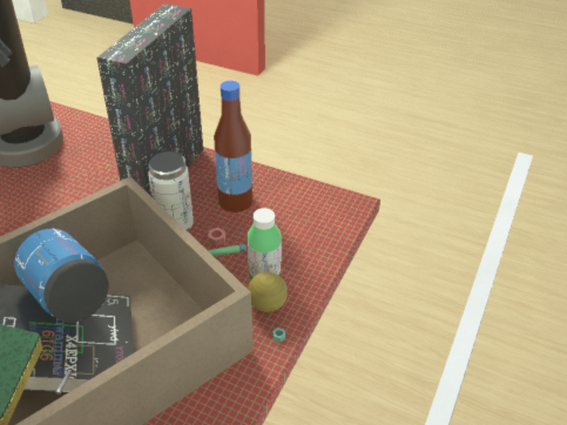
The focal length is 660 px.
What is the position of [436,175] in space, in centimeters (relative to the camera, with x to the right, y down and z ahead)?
(54.3, -13.3, 240.3)

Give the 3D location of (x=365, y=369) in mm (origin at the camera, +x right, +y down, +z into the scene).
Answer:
(216, 413, 1795)

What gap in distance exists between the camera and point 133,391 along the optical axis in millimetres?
782

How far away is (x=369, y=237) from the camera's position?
85.18 inches

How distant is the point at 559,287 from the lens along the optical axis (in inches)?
79.48

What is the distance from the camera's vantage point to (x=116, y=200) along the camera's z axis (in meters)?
0.995

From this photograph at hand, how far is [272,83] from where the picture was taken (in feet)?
9.398

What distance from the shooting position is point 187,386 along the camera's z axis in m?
0.855

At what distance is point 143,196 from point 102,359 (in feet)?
0.811

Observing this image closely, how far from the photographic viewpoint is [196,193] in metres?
1.163

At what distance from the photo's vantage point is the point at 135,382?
77.5 cm

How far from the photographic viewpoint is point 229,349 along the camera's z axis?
0.875m

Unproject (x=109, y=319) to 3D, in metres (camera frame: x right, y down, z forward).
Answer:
(-0.237, 0.146, 0.900)
